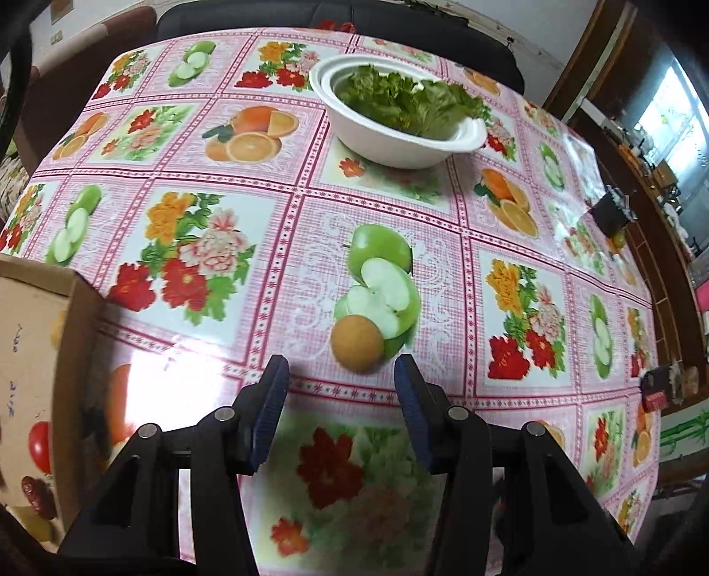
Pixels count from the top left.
Q: Check whether the round tan-orange fruit at [356, 343] measures more than 60 millimeters from side to side.
A: no
Q: Please report the distance between the lens and the round tan-orange fruit at [356, 343].
A: 123 millimeters
